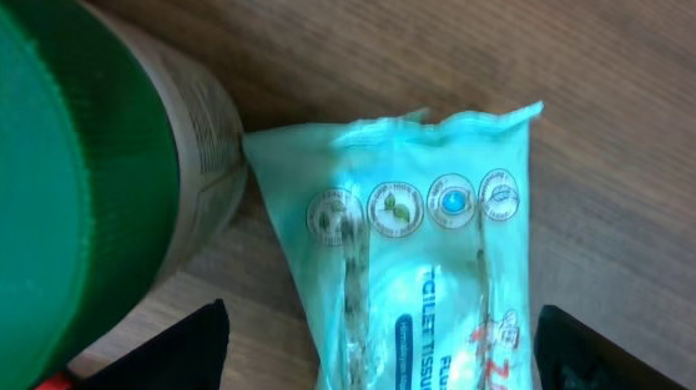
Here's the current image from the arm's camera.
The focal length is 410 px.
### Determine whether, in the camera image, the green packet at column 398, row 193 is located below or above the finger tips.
In the camera image, the green packet at column 398, row 193 is above the finger tips.

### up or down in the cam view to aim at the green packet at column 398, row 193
Shift up.

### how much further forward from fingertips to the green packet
0.023 m.

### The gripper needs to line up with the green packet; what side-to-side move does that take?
From here, 0.004 m right.

